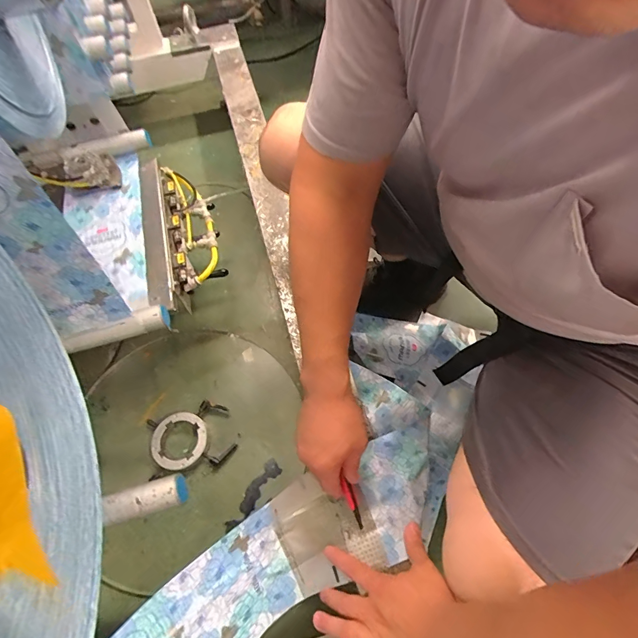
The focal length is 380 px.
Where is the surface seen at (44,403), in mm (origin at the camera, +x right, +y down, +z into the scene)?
(-247, 76, 339)

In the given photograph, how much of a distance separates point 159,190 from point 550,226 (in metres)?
0.758

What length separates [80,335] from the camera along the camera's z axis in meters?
0.567

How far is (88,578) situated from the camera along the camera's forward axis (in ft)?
1.103

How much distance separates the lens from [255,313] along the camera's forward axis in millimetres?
880

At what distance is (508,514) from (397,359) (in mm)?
427

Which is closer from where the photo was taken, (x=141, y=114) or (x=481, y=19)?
(x=481, y=19)

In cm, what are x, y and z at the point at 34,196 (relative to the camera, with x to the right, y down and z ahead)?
(-31.2, -13.4, 41.2)

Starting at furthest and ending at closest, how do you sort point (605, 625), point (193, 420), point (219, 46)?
point (219, 46) > point (193, 420) > point (605, 625)

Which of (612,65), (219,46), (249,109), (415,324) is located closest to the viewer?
(612,65)

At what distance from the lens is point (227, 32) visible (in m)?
1.125

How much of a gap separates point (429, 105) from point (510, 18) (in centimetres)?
9.6

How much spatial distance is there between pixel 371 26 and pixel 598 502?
0.472 metres

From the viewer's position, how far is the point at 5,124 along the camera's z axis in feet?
1.278

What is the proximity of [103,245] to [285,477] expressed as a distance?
557 mm

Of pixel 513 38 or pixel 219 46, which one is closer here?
pixel 513 38

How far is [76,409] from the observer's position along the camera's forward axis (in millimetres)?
381

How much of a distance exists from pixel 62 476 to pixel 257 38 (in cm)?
168.3

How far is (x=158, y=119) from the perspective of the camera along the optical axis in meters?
1.210

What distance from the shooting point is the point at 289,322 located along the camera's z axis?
0.652m

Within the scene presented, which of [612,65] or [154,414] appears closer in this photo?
[612,65]

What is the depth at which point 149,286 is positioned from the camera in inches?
25.76

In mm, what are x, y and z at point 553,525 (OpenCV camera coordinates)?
(233, 205, 373)
